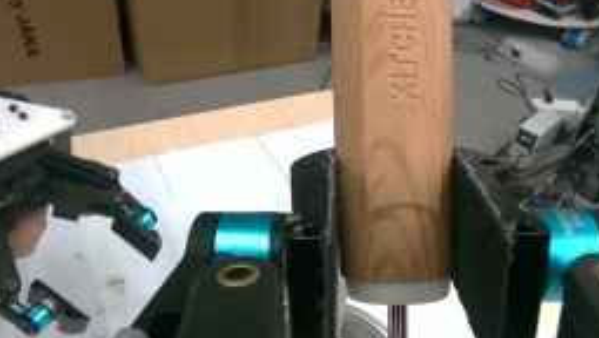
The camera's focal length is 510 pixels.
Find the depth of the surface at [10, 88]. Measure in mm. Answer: 1954
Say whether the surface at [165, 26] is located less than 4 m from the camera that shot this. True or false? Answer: true
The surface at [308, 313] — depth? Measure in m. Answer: 0.079
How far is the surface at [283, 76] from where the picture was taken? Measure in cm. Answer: 224.5
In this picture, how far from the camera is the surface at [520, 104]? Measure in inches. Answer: 85.0
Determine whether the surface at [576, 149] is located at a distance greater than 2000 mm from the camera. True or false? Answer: false
